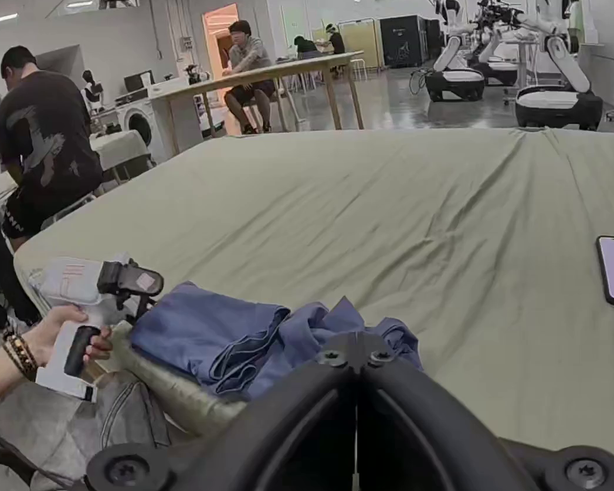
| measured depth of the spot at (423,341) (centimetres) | 39 |
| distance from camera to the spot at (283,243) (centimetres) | 64 |
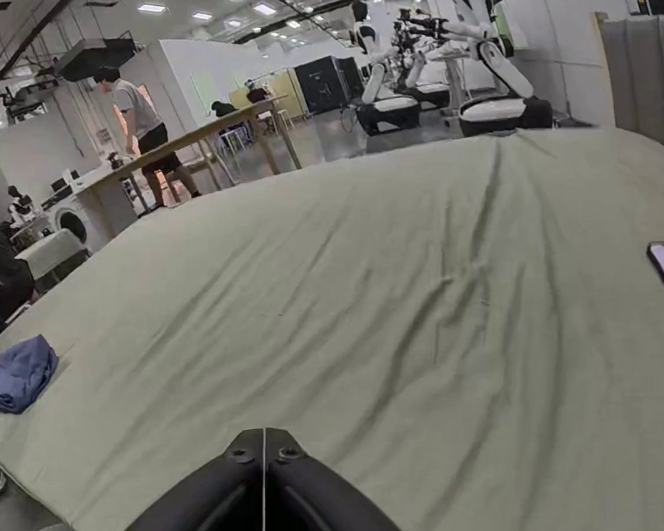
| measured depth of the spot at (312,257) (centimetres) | 54 |
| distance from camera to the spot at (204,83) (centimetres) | 661 |
